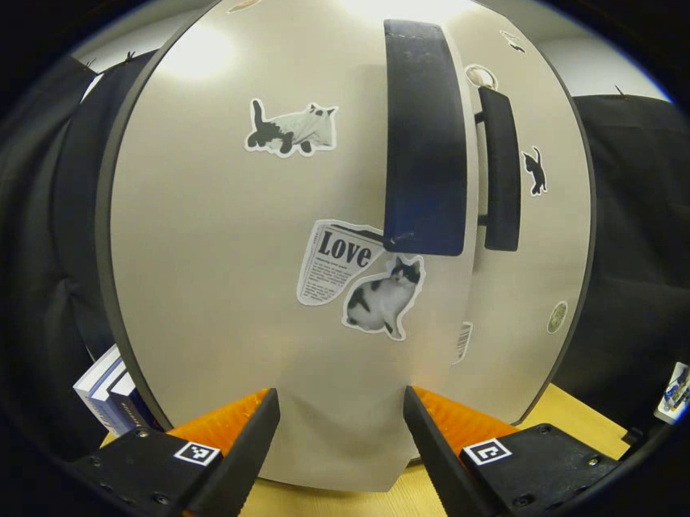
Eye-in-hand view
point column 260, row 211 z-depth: 12.6 centimetres
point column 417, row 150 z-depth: 10.5 centimetres
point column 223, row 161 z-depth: 11.7 centimetres
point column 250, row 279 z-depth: 13.2 centimetres
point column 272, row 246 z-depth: 13.0 centimetres
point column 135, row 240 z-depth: 11.7 centimetres
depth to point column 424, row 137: 10.4 centimetres
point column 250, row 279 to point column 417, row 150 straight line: 11.2 centimetres
